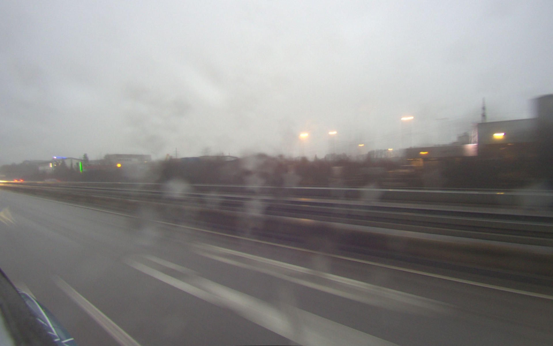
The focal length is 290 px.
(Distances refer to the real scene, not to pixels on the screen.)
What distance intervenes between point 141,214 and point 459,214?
10777 mm

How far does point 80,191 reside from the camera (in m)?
18.3

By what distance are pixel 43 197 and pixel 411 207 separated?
27.8 metres

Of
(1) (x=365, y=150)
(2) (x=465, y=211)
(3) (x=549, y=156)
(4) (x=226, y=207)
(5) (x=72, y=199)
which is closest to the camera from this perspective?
(2) (x=465, y=211)

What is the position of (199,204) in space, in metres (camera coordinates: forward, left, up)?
(9.57, 2.43, -1.06)

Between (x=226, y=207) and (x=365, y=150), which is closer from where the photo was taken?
(x=226, y=207)

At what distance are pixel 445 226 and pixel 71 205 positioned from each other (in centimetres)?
1824

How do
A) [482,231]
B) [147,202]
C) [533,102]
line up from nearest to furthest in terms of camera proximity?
1. [482,231]
2. [147,202]
3. [533,102]

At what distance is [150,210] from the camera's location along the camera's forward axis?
38.8 feet

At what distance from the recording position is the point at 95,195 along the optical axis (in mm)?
16073

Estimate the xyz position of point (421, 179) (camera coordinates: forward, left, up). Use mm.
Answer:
(19750, -10278, -523)

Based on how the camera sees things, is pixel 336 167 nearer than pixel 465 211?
No

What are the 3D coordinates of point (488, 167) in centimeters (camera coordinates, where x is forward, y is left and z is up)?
(1627, -1223, 22)

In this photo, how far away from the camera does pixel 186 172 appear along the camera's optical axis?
36740mm

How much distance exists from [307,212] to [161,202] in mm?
6769

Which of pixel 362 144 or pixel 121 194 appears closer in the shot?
pixel 121 194

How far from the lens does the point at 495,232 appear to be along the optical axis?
449cm

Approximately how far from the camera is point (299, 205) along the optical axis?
7411 millimetres

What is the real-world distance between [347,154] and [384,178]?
141 inches

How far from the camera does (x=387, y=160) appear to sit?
20868mm

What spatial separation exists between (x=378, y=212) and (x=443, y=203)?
1166 mm

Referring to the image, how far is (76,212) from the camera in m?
12.6

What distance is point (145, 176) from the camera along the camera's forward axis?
44.2m
